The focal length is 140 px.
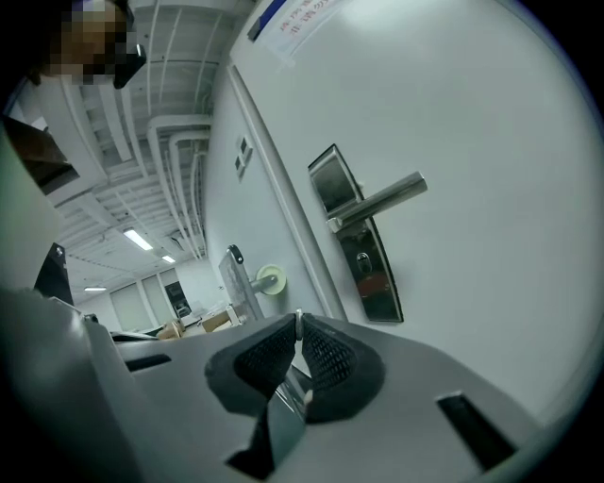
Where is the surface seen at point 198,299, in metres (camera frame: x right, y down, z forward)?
(-3.462, 1.845, 3.983)

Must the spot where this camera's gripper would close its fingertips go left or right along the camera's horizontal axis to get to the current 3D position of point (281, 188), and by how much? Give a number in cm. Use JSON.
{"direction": "left", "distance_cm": 5.3}

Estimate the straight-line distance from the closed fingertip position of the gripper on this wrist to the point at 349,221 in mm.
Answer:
121

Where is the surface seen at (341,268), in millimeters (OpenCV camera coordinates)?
(77, 48, 279)

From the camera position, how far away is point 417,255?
0.559 ft

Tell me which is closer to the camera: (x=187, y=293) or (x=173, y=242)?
(x=173, y=242)

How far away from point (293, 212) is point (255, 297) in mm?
296

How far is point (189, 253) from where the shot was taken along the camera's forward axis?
151.66 inches

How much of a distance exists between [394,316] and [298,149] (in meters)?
0.371

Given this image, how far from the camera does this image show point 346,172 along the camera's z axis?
20.7cm

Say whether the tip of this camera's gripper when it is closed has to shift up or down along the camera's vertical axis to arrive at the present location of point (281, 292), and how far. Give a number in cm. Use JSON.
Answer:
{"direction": "down", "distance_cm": 17.6}

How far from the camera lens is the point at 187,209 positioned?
191.1 cm

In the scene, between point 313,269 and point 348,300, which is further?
point 313,269

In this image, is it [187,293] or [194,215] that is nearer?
[194,215]

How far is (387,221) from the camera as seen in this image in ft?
0.626

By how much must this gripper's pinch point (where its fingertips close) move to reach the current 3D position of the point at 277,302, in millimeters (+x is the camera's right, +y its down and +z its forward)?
(-123, 255, 615)

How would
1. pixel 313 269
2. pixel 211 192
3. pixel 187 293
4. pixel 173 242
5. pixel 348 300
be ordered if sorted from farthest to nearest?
pixel 187 293
pixel 173 242
pixel 211 192
pixel 313 269
pixel 348 300

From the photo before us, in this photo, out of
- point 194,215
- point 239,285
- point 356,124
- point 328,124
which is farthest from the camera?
point 194,215

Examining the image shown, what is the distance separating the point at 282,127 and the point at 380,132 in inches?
8.84

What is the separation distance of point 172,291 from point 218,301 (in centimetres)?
176.2

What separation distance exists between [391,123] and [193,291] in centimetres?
563.8

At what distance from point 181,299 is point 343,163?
19.705 ft

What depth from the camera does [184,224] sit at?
222.0 centimetres

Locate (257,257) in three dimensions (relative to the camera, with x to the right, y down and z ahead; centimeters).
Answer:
(-24.3, 6.9, 74.4)

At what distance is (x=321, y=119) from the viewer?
20.8 cm

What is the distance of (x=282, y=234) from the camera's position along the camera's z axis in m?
0.488

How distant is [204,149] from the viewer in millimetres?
1053
